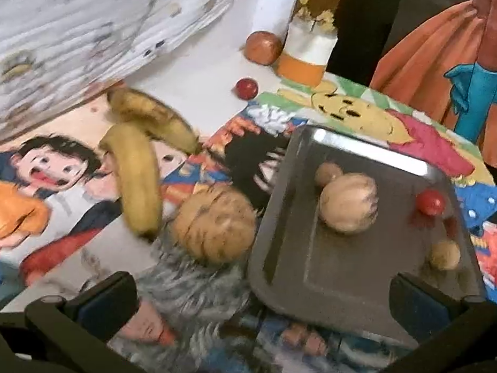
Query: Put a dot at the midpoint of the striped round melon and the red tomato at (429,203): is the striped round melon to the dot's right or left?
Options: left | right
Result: left
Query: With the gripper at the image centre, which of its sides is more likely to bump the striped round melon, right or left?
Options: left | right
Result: right
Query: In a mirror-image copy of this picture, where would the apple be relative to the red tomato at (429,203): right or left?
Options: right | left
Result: right
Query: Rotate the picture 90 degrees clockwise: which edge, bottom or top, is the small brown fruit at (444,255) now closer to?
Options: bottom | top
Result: bottom
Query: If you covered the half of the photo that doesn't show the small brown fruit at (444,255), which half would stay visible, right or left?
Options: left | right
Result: right
